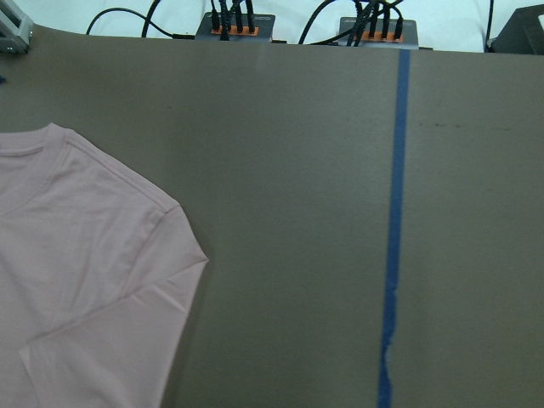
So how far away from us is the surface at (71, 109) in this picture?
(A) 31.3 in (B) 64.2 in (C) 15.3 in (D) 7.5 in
C

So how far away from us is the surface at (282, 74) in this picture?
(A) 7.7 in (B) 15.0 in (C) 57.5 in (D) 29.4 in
B

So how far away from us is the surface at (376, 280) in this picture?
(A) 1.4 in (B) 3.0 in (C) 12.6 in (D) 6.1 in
C

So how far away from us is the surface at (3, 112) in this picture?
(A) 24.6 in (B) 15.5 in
B

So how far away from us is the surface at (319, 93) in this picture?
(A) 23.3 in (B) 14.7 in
B

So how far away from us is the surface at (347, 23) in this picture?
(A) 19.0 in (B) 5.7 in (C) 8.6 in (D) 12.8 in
A

